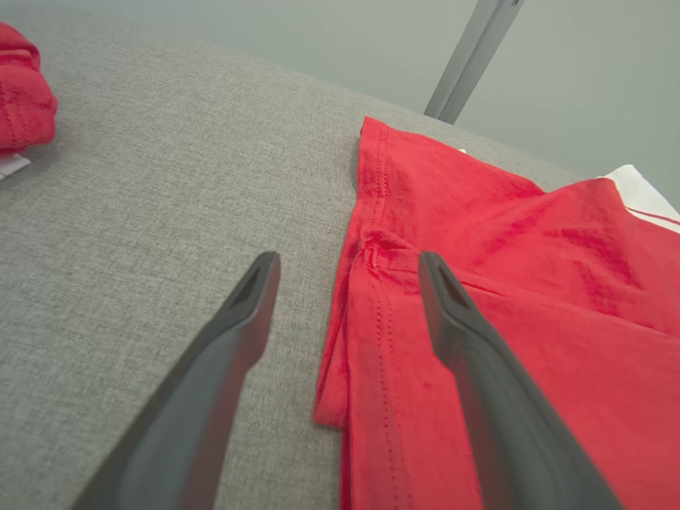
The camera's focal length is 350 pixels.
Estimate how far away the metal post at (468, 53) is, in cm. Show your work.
Real size: about 6.8 cm
Endpoints: (456, 46), (487, 65)
Apparent size = sqrt((487 - 456)^2 + (65 - 46)^2) = 36 px
Distance = focal length * real size / apparent size = 350 * 6.8 / 36 = 66.1 cm
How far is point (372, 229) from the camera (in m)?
0.176
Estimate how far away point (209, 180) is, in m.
0.184
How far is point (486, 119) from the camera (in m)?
0.700
